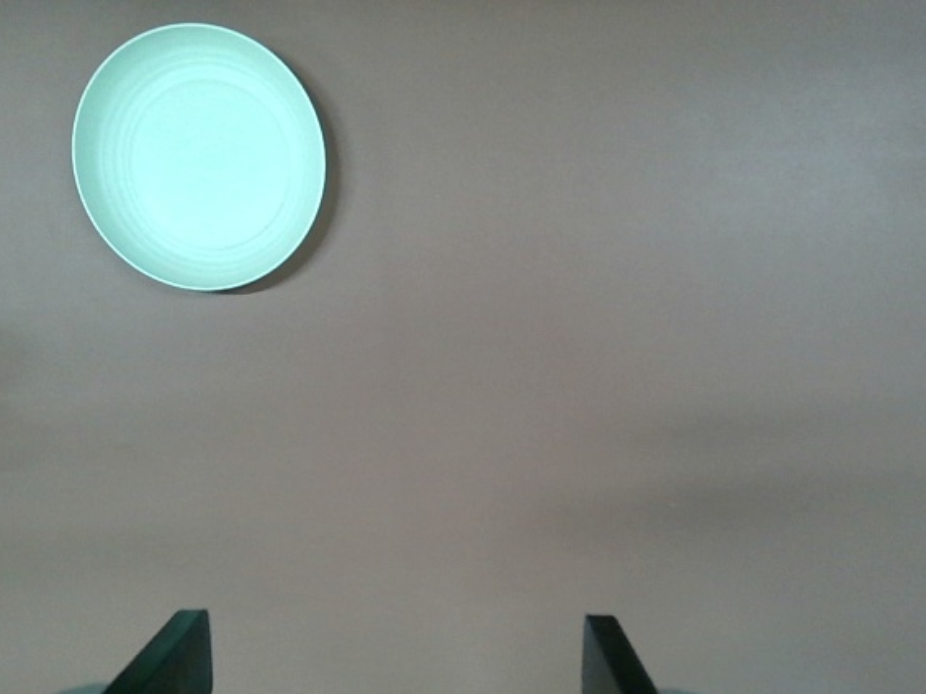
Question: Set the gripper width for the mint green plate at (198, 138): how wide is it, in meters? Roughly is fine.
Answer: Approx. 0.22 m

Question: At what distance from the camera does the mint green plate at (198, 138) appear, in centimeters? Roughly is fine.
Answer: Approx. 58 cm

